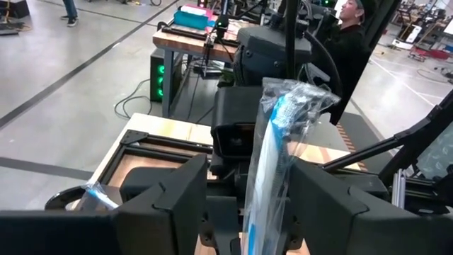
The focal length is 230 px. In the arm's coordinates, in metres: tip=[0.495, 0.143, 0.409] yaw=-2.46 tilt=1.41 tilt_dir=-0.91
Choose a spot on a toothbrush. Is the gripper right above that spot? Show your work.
Toothbrush: at (272, 142)
Going straight down, the gripper lands at: (249, 169)
Offset right in the image ≈ 0.006 m
Offset up in the image ≈ -0.006 m (as if seen from straight overhead; perspective puts the point's pixel above the landing spot)
Image right, in the arm's axes = (cos(yaw), sin(yaw)) = (cos(-2.46), sin(-2.46)) = (-0.777, -0.630)
Image up, in the arm's axes = (-sin(yaw), cos(yaw)) = (0.630, -0.777)
Move = offset right × image right + offset up × image up = 0.006 × (-0.777, -0.630) + (-0.006) × (0.630, -0.777) = (-0.008, 0.001) m
New position = tip + move = (0.495, 0.143) + (-0.008, 0.001) = (0.487, 0.144) m
Distance to move = √((-0.008)² + 0.001²) = 0.008 m
Lined up (within 0.02 m)? 0.008 < 0.02, so yes
